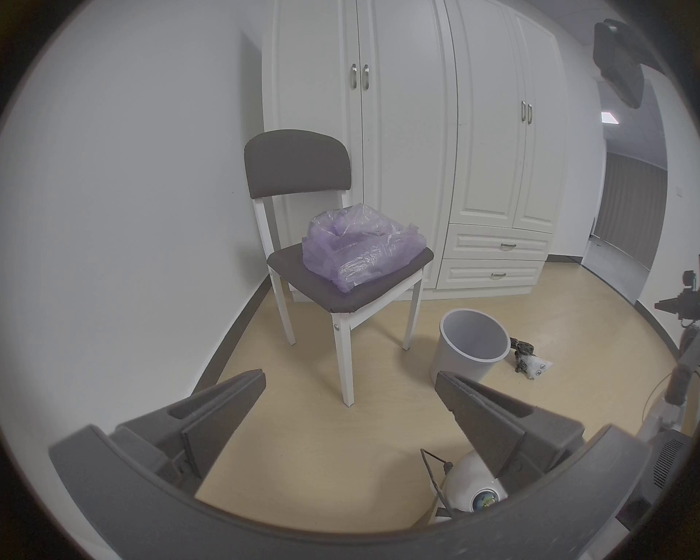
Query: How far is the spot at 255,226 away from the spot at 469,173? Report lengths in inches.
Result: 44.7
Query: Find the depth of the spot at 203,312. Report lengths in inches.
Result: 23.2
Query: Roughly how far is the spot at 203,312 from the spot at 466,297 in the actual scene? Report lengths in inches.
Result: 51.8
